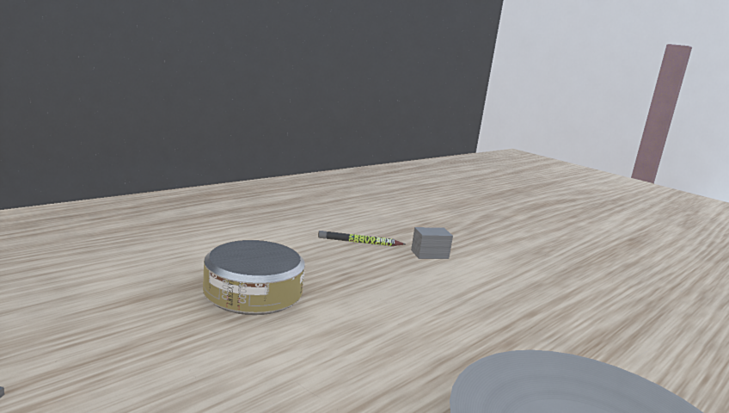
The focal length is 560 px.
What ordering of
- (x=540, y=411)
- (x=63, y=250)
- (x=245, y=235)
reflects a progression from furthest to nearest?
1. (x=245, y=235)
2. (x=63, y=250)
3. (x=540, y=411)

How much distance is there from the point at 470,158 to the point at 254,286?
0.829 m

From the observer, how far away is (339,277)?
0.542 m

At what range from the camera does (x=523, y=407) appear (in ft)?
1.218

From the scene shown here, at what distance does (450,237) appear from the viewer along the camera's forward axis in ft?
2.010

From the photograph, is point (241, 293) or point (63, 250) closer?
point (241, 293)

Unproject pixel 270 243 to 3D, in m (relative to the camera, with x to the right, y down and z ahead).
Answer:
(-0.086, 0.033, 0.511)

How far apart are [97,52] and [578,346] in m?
0.669

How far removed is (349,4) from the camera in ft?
3.322

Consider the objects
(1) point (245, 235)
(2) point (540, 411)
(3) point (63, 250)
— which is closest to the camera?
(2) point (540, 411)

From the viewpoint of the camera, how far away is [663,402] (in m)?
0.377

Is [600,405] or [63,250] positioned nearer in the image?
[600,405]

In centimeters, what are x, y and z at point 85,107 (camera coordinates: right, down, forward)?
(-36.9, -13.1, 73.8)

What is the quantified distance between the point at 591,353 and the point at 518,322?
65 mm

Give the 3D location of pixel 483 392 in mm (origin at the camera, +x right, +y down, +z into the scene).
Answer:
(78, 122, 367)

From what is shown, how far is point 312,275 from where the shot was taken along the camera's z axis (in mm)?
538

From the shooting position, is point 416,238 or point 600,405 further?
point 416,238

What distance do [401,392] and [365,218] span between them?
362mm

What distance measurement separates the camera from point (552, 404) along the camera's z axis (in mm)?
378

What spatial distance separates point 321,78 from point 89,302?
2.182 ft

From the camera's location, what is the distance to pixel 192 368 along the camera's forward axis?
0.375m

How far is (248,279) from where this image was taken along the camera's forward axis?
1.444ft

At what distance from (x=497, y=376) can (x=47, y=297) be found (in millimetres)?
350
